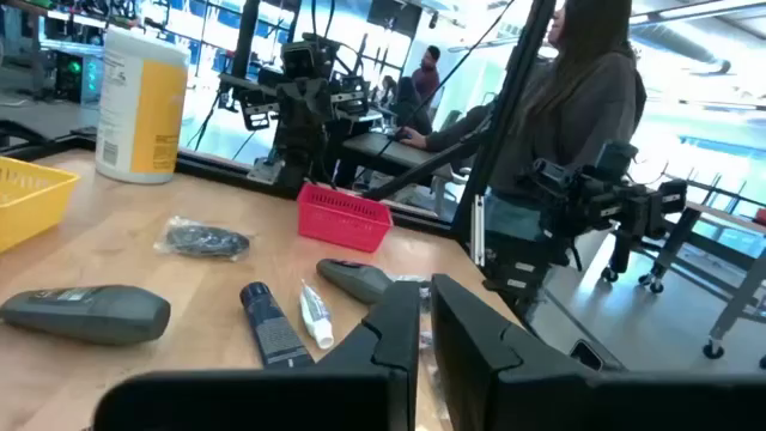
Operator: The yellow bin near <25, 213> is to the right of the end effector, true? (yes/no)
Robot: no
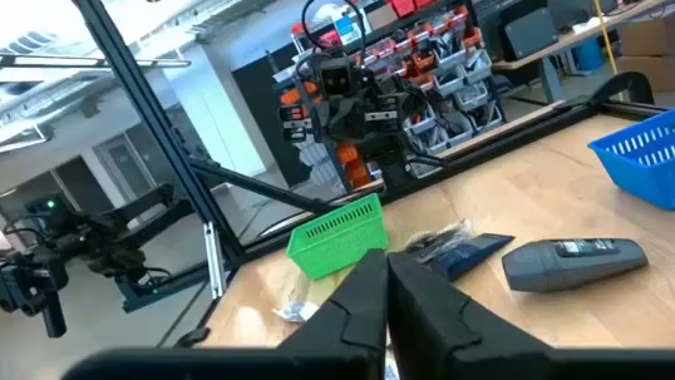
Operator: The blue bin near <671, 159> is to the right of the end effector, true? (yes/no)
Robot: yes
